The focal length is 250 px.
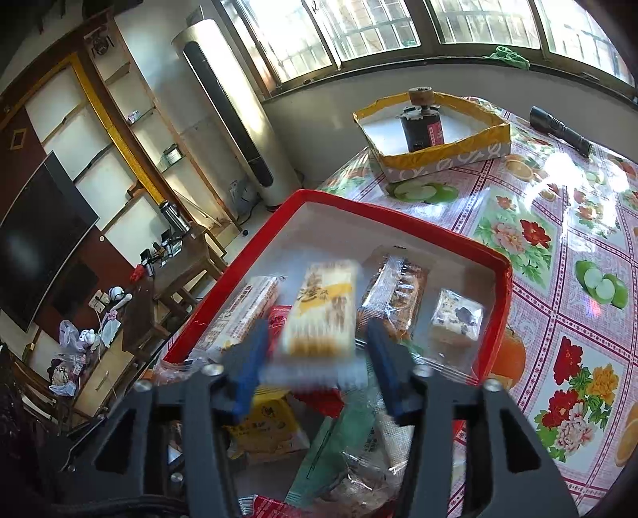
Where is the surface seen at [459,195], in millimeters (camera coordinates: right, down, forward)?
(148, -70, 216)

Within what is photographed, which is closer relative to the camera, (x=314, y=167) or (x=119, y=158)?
(x=119, y=158)

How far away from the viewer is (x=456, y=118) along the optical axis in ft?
1.035

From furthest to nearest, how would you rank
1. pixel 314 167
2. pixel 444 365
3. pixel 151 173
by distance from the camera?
pixel 314 167 > pixel 151 173 > pixel 444 365

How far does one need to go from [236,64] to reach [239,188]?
1088 millimetres

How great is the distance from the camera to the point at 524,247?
167 mm

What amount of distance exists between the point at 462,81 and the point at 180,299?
1853mm

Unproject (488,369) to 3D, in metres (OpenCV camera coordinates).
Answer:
(0.096, 0.059, 0.103)

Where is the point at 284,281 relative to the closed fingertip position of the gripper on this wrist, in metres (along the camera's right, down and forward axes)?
(-0.029, -0.021, 0.080)

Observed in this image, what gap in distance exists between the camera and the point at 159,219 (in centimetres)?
161.7

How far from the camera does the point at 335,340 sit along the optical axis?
106 millimetres

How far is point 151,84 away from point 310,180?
164.0 cm

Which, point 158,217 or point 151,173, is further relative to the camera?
point 158,217

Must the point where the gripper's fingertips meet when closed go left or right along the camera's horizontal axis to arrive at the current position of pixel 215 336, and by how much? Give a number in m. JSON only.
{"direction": "left", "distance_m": 0.071}

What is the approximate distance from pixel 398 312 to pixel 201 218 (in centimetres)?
200.7

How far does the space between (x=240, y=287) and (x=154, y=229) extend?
185.9 cm

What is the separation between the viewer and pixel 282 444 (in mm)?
112

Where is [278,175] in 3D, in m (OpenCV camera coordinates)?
(-0.297, -0.677, 1.816)

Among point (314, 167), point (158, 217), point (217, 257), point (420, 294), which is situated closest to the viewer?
point (420, 294)

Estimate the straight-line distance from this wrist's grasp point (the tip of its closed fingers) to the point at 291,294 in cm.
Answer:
7.4

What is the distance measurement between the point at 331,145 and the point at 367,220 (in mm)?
1652

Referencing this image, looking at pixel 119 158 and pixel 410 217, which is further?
pixel 119 158

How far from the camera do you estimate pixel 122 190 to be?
1.339m

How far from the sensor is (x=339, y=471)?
0.102 metres

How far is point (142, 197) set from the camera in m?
1.466

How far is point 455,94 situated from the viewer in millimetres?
816

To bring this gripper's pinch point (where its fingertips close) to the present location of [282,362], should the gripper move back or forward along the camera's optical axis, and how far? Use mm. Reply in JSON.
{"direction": "back", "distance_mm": 26}
